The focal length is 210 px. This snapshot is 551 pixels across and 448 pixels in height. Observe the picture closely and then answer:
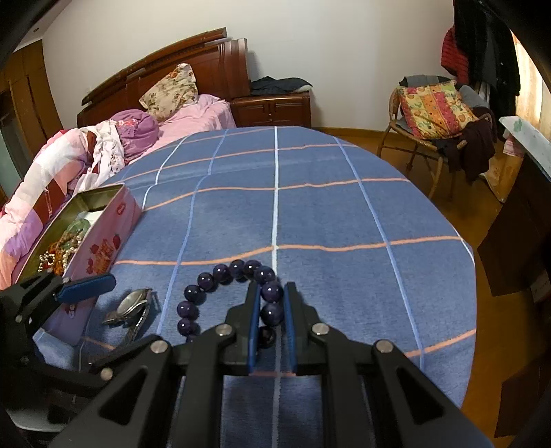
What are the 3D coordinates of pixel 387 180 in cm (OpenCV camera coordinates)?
(13.6, -6.3, 20.7)

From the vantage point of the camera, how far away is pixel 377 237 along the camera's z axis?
6.24 inches

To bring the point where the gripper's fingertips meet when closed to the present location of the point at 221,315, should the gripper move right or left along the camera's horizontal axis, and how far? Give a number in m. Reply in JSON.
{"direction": "left", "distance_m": 0.035}

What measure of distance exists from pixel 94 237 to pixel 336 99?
1823mm

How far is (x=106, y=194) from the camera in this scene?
0.236m

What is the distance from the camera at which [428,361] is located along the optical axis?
0.282 feet

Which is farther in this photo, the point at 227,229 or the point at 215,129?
the point at 215,129

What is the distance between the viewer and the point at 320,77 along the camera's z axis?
1.282 metres

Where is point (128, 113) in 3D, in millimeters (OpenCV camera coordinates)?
(-766, -669, 829)

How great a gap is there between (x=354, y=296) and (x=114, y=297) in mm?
207

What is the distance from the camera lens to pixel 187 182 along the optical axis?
0.839 ft

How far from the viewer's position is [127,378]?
46mm

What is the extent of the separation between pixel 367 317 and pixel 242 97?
5.088ft

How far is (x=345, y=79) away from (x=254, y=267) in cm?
179.2

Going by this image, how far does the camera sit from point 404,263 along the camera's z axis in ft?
0.451

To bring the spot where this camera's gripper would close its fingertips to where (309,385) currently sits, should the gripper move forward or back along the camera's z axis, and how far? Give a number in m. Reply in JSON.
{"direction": "back", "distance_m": 0.030}

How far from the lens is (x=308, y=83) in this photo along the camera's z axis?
120.6 cm

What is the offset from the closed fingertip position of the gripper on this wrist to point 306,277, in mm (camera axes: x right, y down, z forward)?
(26, -7, 17)

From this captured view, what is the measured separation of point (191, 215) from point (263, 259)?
0.098 m

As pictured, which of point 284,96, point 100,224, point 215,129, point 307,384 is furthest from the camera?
point 284,96

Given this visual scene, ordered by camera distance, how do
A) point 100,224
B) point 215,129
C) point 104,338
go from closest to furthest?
point 104,338, point 100,224, point 215,129

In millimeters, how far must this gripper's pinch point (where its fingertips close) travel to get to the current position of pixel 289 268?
31

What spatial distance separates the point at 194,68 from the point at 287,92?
71.3 centimetres

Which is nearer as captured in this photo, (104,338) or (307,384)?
(307,384)

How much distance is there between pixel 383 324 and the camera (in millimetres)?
112

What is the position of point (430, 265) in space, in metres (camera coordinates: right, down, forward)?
(0.129, 0.024, 0.130)

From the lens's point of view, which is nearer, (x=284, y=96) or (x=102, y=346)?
(x=102, y=346)
